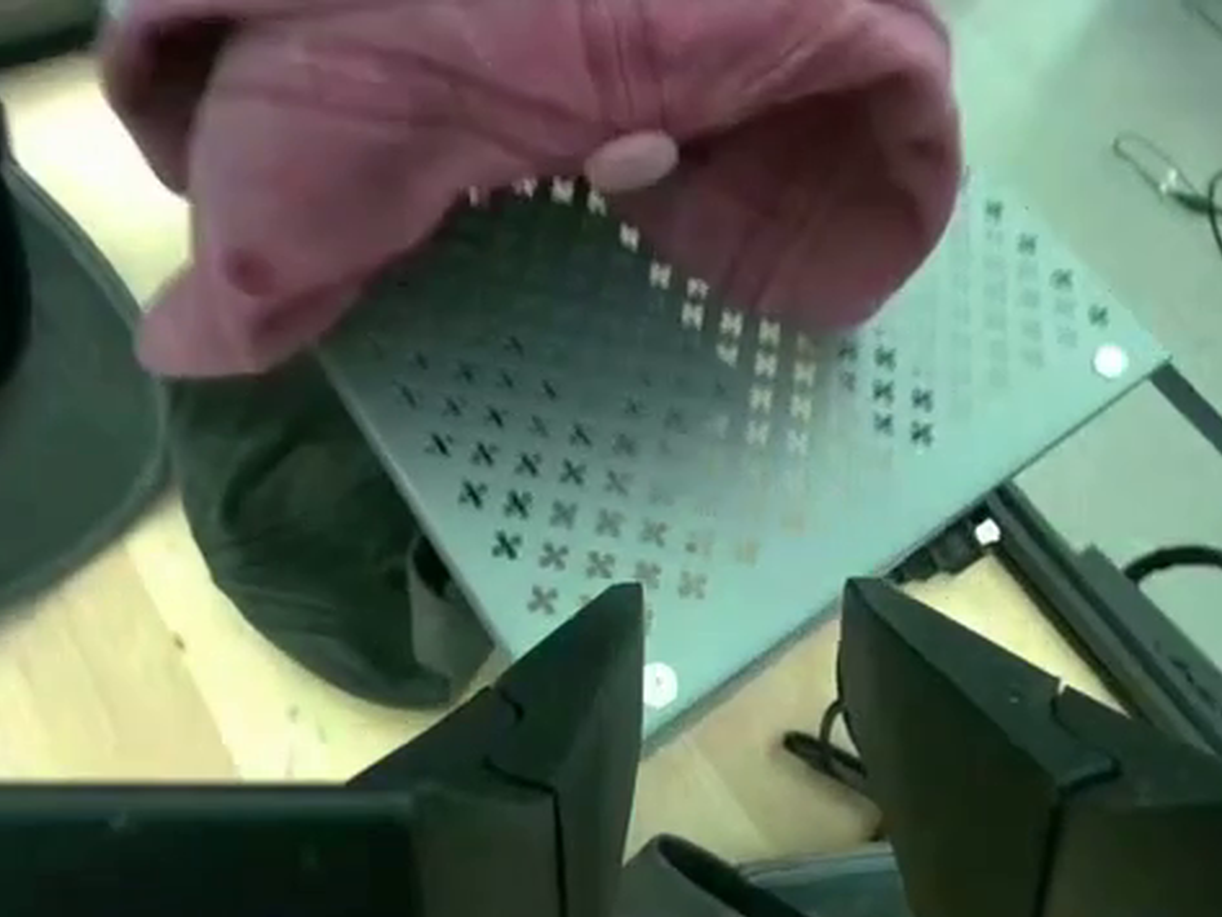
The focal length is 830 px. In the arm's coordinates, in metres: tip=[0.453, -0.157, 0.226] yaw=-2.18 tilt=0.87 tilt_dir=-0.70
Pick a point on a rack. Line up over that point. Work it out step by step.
Rack: at (732, 443)
Where the gripper would land: (664, 740)
Error right in the image ≈ 0.017 m
Error up in the image ≈ 0.075 m
Image right, in the arm's axes = (cos(yaw), sin(yaw)) = (cos(-2.18), sin(-2.18)) = (-0.572, -0.820)
Image up, in the arm's axes = (-sin(yaw), cos(yaw)) = (0.820, -0.572)
Move = error right × image right + error up × image up = 0.017 × (-0.572, -0.820) + 0.075 × (0.820, -0.572) = (0.052, -0.057) m
Goal = tip + move = (0.453, -0.157) + (0.052, -0.057) = (0.505, -0.214) m
Length of the move = √(0.052² + (-0.057)²) = 0.077 m
Lined up before moving (within 0.02 m)? 0.077 ≥ 0.02, so no
